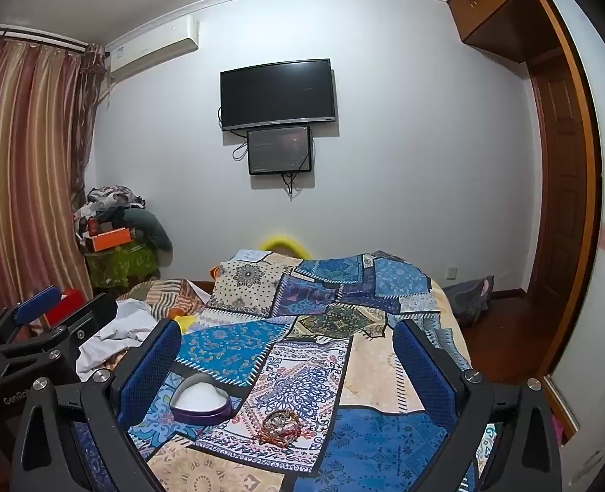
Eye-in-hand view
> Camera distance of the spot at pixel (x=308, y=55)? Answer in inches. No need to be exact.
53
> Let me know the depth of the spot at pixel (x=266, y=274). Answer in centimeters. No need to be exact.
85
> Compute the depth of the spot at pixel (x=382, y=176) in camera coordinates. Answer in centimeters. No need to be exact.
153
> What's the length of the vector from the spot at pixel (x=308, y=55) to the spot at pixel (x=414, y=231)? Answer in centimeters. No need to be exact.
137
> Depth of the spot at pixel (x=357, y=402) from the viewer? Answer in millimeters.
309
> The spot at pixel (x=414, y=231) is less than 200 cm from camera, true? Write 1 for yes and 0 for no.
1
